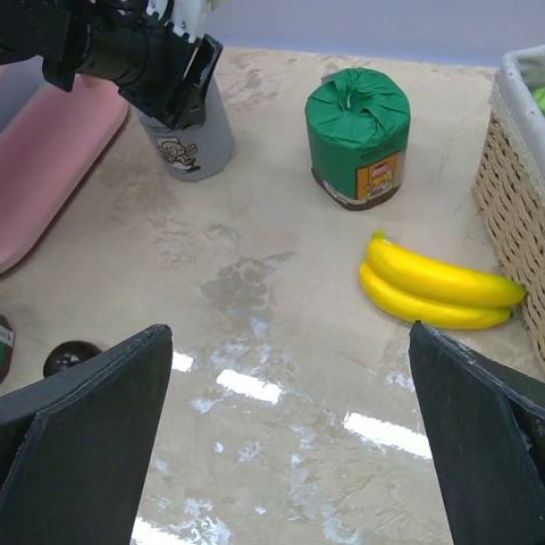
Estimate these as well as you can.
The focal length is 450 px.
Is the green roll at (x=358, y=112) narrow enough to fit between the fingers when they open to 6 centimeters? Answer: No
To be horizontally centred in the wrist-camera photo, does the green roll at (x=358, y=112) need to move right or left? Answer: Left
